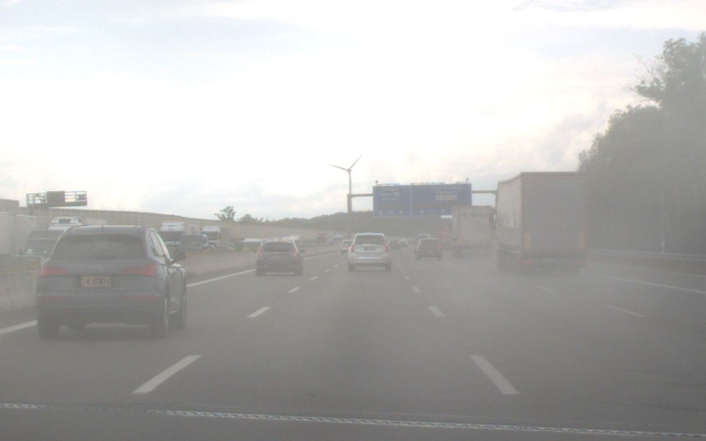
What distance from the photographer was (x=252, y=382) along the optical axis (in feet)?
67.4

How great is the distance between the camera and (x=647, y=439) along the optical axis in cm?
1477

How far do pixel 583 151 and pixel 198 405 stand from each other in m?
58.8

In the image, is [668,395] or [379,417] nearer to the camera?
[379,417]

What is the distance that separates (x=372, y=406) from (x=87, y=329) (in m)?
10.2

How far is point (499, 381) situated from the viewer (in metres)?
20.7

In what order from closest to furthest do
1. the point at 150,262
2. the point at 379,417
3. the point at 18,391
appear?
the point at 379,417 → the point at 18,391 → the point at 150,262

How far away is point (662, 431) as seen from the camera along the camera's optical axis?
15.6 metres

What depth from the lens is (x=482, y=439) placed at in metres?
15.1

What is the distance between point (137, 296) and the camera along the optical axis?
88.1 ft

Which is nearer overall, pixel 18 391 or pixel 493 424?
pixel 493 424

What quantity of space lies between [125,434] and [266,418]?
6.24ft

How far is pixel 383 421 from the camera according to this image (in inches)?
653

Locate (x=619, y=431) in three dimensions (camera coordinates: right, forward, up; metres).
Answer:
(2.12, 15.83, -1.66)

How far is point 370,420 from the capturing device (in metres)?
16.7

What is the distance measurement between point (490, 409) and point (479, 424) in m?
1.29

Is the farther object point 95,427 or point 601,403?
point 601,403

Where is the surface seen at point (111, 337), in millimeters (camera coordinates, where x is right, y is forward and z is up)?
(-3246, 26860, -1559)

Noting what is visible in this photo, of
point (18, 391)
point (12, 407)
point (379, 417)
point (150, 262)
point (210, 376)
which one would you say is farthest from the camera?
point (150, 262)

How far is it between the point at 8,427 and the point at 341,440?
2.85 m

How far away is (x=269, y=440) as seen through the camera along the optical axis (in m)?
14.8

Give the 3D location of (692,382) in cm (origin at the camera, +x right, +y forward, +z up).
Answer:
(350, 2056, -167)

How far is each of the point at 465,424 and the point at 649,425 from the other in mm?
1486
